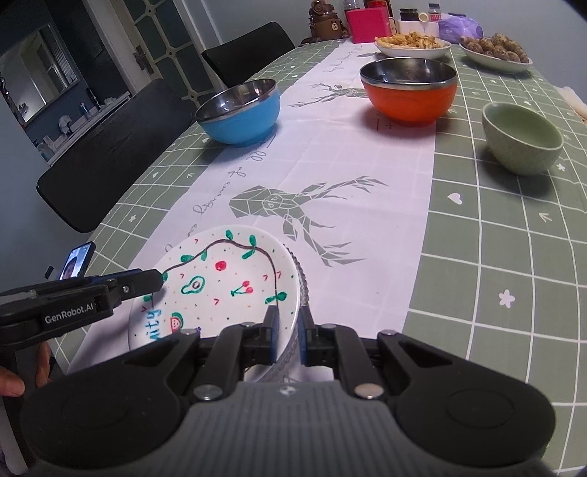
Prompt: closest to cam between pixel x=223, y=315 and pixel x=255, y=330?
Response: pixel x=255, y=330

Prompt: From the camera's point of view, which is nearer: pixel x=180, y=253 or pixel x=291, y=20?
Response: pixel x=180, y=253

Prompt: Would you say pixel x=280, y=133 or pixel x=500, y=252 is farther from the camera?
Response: pixel x=280, y=133

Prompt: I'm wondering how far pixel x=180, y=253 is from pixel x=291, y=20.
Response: approx. 1149 millimetres

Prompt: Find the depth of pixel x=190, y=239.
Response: approx. 221 millimetres

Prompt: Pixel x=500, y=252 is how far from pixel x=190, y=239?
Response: approx. 255 millimetres

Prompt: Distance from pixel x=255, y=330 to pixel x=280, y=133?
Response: approx. 338 millimetres

